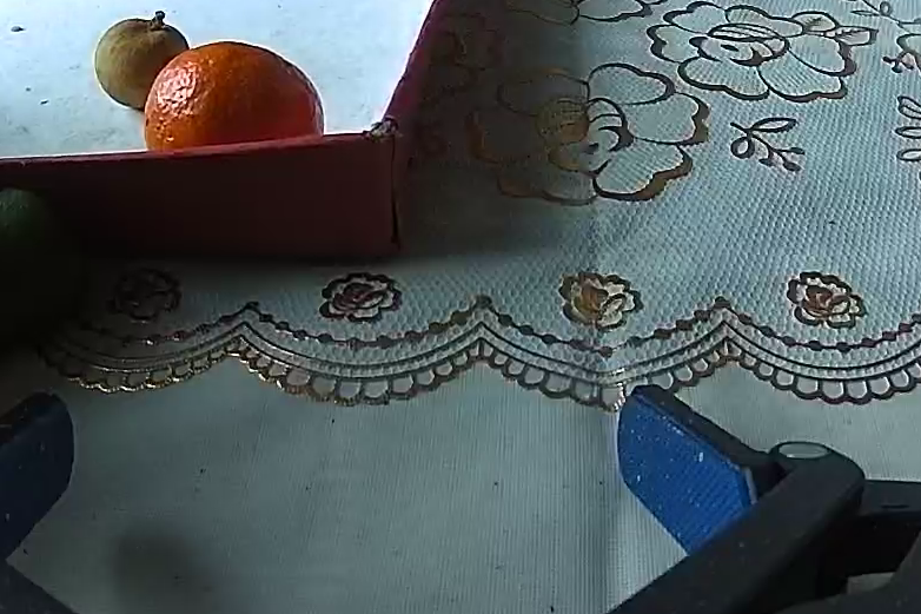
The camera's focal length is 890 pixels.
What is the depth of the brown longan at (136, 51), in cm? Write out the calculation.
Physical span ≈ 3.0 cm
Edges: (106, 93), (164, 16)
Apparent span = √((164 − 106)² + (93 − 16)²) = 96 px
Distance from the camera = focal length × physical span / apparent span = 890 × 3.0 / 96 = 27.8 cm
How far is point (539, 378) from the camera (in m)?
0.167
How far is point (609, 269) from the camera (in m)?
0.188
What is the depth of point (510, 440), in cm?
15.7
